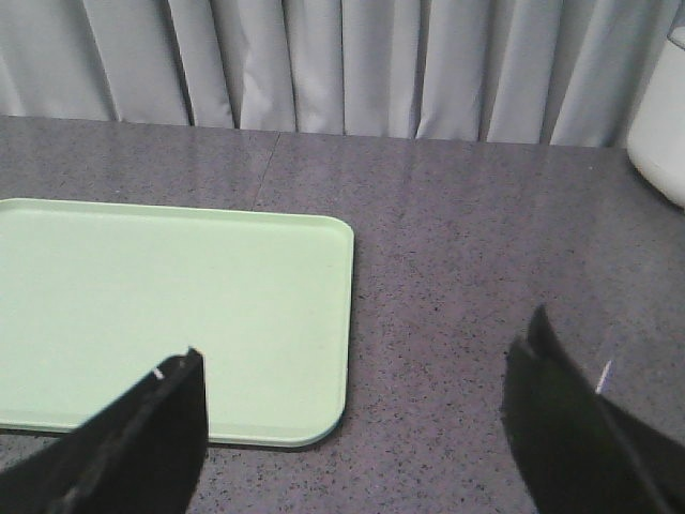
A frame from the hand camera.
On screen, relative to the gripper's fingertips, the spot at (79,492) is lower.
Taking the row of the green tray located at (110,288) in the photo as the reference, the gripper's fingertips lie below it.
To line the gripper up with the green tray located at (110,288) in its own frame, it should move 19.9 cm left and 12.2 cm down.
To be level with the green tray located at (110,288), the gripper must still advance 30.8 cm.
